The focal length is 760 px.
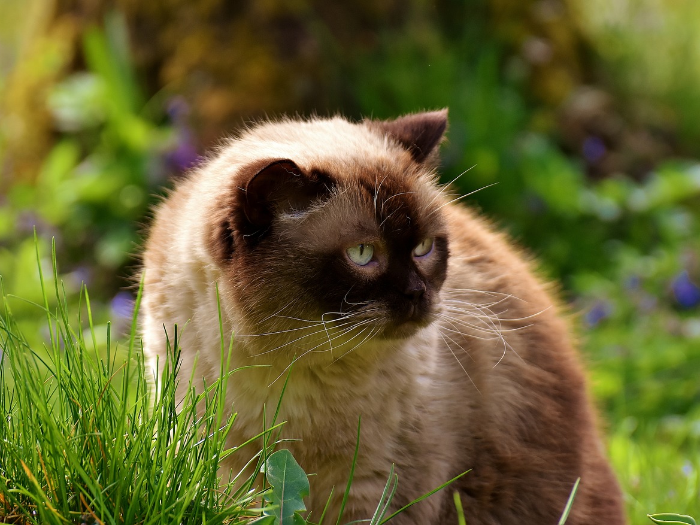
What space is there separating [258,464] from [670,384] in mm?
2878

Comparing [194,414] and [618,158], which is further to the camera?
[618,158]

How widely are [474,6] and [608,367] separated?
9.87 feet

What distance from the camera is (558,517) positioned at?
2.40m

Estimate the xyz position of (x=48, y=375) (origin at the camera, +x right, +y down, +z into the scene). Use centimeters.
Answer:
(-84, 31, 211)

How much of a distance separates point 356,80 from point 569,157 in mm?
1804

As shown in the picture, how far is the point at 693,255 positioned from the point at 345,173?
12.2 feet

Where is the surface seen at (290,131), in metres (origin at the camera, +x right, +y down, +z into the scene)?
(-0.18, -0.39, 2.29)

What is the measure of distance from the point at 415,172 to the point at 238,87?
3048 millimetres

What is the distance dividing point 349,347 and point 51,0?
15.4 ft

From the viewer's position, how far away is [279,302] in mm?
1991

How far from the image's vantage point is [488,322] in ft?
7.99

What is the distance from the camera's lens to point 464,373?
2.35 m

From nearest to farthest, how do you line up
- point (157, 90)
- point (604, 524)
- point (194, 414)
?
point (194, 414) < point (604, 524) < point (157, 90)

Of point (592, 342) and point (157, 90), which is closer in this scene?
point (592, 342)

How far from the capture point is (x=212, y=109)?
4893mm

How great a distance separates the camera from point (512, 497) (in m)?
2.36

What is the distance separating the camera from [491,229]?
3055 millimetres

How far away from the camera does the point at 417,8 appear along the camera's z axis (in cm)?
538

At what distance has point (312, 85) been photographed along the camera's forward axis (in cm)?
497

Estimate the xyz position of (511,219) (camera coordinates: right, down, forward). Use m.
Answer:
(1.08, -0.28, 5.08)

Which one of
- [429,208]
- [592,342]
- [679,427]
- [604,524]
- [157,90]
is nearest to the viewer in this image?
[429,208]

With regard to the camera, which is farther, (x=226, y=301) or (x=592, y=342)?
(x=592, y=342)
